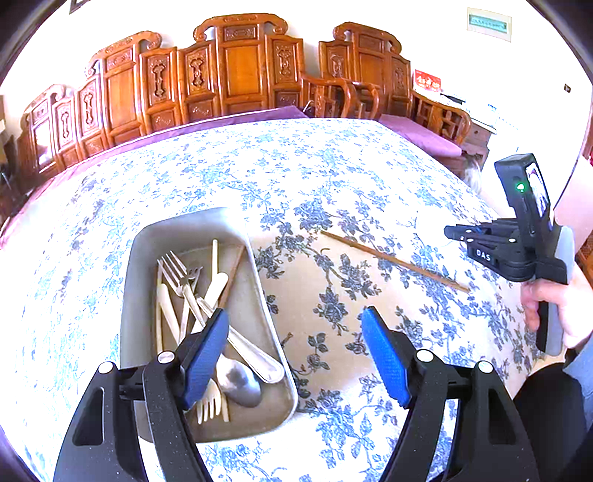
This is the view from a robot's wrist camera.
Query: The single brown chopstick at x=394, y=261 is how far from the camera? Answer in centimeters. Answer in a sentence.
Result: Relative to the camera, the single brown chopstick at x=394, y=261 sits at a depth of 25.8cm.
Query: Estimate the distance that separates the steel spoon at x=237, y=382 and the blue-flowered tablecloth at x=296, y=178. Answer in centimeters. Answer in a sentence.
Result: The blue-flowered tablecloth at x=296, y=178 lies at a distance from the steel spoon at x=237, y=382 of about 31.4cm.
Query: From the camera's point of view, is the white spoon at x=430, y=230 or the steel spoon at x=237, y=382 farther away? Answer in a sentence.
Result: Ranking the steel spoon at x=237, y=382 and the white spoon at x=430, y=230 by depth, the farther comes out as the white spoon.
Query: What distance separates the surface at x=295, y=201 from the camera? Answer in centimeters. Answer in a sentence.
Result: Seen from the camera, the surface at x=295, y=201 lies at a depth of 32.3cm.
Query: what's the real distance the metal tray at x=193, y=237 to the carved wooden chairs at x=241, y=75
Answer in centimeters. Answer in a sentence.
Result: The distance separating the metal tray at x=193, y=237 and the carved wooden chairs at x=241, y=75 is roughly 118.0cm.
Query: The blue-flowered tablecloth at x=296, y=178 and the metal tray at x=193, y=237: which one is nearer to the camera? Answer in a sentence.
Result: Between the metal tray at x=193, y=237 and the blue-flowered tablecloth at x=296, y=178, the nearer to the camera turns out to be the metal tray.
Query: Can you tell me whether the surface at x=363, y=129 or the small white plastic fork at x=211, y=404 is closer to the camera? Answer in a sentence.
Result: Comparing how far the surface at x=363, y=129 and the small white plastic fork at x=211, y=404 are from the camera, the nearer is the small white plastic fork at x=211, y=404.
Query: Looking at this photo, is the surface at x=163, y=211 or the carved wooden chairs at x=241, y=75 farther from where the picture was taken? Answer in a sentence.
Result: Between the surface at x=163, y=211 and the carved wooden chairs at x=241, y=75, the one lying at greater depth is the carved wooden chairs at x=241, y=75.
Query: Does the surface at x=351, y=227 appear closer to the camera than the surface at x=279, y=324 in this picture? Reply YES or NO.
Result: NO
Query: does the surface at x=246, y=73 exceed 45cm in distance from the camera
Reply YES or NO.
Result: YES
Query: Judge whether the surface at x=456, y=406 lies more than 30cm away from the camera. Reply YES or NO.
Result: NO
